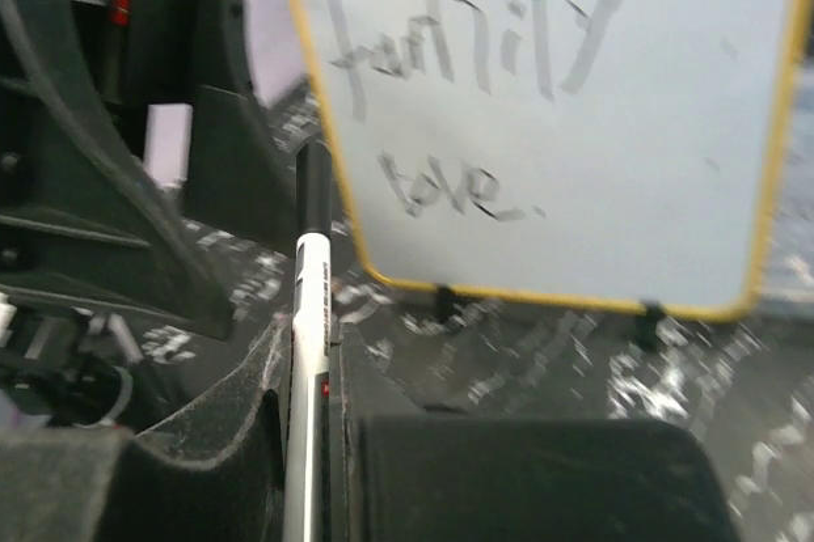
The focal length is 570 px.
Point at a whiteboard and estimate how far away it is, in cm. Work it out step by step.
Location: (552, 85)
Endpoints: (325, 133), (783, 133)
Size in pixels = 783 - 325 = 458 px
True size ≈ 27.7 cm
Distance from the camera = focal length × true size / size in pixels = 570 × 27.7 / 458 = 34.5 cm
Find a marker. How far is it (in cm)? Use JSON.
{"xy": [312, 334], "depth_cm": 13.2}
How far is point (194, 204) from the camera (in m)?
0.255
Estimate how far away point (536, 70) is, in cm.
32.9
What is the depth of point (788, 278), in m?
0.351
